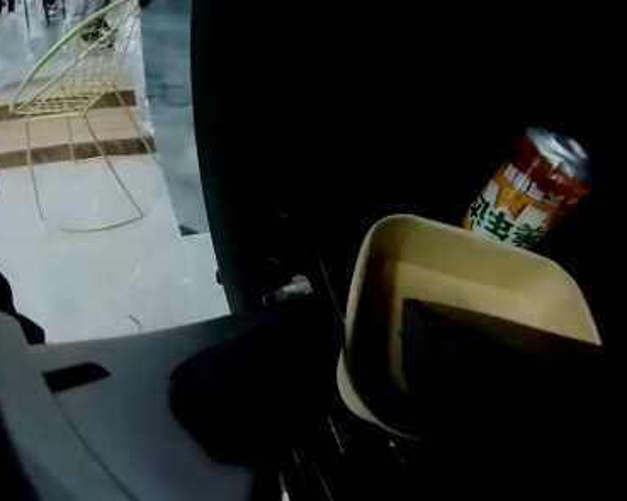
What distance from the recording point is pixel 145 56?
428 millimetres

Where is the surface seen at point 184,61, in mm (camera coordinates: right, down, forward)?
(-315, -398, 463)

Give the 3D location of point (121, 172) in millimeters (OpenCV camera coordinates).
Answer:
(-905, -300, 1059)

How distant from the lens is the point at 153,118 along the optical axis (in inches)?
21.87

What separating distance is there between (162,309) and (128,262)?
22.6cm

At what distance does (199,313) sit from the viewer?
819mm

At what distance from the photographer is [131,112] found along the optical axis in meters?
1.078

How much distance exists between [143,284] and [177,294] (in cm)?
12.6

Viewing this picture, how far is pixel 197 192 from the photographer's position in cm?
79.8

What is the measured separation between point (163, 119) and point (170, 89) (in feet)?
0.282

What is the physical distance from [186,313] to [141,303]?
153mm

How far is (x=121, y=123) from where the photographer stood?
3.611 feet

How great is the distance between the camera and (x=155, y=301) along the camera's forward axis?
2.669ft

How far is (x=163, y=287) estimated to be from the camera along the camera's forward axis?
33.09 inches

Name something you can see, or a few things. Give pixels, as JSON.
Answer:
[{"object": "beige container", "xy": [471, 287]}, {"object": "orange drink can", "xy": [532, 192]}]
